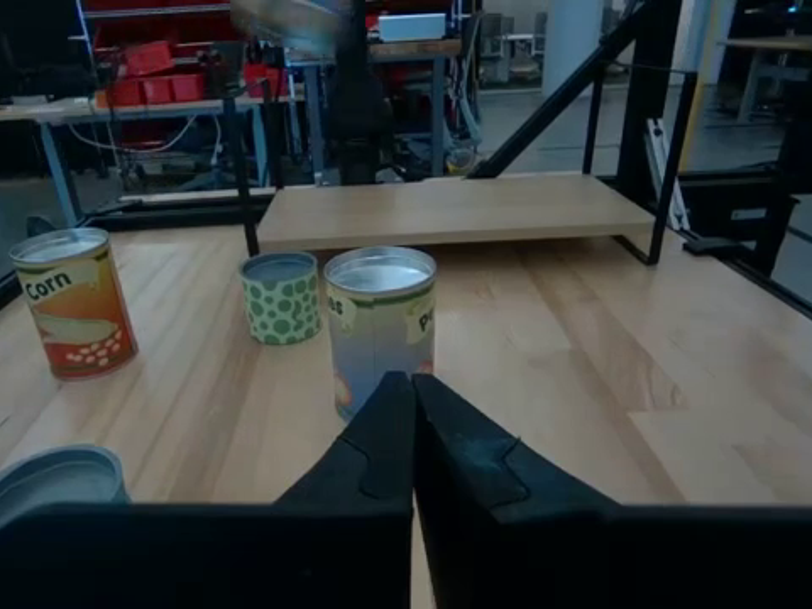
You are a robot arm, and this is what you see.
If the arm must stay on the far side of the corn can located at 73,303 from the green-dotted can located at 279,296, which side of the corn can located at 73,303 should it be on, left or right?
Left.

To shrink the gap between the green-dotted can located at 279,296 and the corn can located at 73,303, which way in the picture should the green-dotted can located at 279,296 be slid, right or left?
Left.

